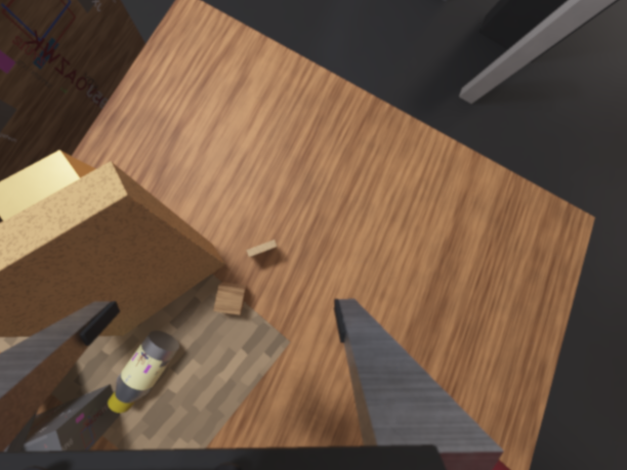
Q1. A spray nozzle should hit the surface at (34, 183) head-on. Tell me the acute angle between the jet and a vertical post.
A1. 0 deg

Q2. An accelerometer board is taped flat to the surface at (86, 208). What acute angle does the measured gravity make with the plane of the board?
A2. 68 deg

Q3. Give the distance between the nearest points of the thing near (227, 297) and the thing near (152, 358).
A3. 3 in

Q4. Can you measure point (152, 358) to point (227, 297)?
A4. 5 in

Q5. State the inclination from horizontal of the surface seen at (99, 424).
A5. 90 deg

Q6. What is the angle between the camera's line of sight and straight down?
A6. 12 deg

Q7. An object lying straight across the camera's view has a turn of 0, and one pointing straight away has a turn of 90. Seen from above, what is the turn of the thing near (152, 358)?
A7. 57 deg

